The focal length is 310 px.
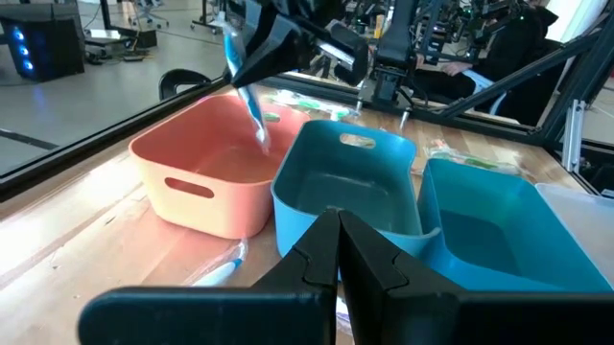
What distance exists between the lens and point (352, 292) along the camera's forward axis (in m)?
0.08

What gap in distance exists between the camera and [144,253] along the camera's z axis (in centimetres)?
29.0

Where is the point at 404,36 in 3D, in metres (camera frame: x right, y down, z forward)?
(0.195, -0.285, 0.633)

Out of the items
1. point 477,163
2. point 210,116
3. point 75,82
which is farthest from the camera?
point 75,82

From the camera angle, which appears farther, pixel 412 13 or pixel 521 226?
pixel 412 13

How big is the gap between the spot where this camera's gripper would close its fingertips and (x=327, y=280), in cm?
4.9

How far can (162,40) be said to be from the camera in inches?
189.28

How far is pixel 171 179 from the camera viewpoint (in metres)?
0.29

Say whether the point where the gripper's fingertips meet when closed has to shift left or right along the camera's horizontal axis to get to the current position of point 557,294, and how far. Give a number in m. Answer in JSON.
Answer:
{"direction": "right", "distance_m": 0.019}

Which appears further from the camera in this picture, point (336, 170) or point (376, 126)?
point (376, 126)

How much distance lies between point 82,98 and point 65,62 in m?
0.72

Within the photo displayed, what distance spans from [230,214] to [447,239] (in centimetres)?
25.4

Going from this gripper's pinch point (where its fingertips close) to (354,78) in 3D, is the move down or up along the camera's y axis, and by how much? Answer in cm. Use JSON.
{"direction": "up", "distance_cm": 11.2}

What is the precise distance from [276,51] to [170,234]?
0.696ft

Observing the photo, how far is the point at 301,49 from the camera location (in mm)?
303

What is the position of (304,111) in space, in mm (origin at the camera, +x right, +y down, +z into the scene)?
(-9, -136, 661)

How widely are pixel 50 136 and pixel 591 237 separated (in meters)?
2.74

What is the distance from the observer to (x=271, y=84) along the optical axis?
79.3 centimetres

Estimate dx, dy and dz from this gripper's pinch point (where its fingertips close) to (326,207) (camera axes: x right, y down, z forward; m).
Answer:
(0.012, 0.020, 0.274)

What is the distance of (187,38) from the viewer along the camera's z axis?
5.10 meters

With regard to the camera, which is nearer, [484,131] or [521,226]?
[521,226]

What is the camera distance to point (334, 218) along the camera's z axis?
0.317ft

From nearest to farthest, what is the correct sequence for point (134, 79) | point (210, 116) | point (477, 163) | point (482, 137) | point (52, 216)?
1. point (52, 216)
2. point (210, 116)
3. point (477, 163)
4. point (482, 137)
5. point (134, 79)

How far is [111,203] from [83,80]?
3.50m

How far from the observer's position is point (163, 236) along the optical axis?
312mm

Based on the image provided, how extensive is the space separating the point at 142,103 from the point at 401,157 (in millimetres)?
2939

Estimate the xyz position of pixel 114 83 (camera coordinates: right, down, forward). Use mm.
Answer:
(-1965, -929, 3112)
